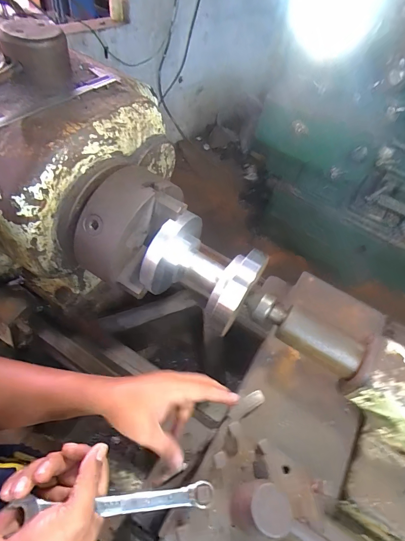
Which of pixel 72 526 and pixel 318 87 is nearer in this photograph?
pixel 72 526

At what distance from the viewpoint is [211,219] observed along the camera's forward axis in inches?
88.32

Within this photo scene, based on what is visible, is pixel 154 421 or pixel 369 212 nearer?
pixel 154 421

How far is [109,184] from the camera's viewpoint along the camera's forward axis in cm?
56.5

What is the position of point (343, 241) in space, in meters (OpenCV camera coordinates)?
(0.862, -0.180, 1.968)

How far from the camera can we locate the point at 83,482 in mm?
286

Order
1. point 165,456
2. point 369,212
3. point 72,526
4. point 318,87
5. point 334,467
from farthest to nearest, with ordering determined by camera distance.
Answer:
point 369,212 → point 318,87 → point 334,467 → point 165,456 → point 72,526

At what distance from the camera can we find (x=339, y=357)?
0.524 m

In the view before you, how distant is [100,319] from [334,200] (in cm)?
149.4

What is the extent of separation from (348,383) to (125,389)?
1.166ft

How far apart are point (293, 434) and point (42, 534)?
460mm

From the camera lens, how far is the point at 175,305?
927mm

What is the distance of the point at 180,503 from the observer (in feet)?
1.066

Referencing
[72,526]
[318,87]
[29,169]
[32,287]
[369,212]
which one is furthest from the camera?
[369,212]

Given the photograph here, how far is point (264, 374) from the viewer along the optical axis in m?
0.649

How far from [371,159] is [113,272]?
152.0 centimetres

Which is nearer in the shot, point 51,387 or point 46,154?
point 51,387

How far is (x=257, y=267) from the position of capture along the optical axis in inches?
21.11

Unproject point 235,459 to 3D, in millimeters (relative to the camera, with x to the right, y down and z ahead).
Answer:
(39, 222, 378)

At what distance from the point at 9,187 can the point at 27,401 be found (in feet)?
1.073

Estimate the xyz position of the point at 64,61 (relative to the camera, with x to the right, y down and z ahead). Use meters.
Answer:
(-0.271, -0.410, 0.629)

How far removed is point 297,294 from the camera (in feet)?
2.693

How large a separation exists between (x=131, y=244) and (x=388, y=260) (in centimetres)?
180.7
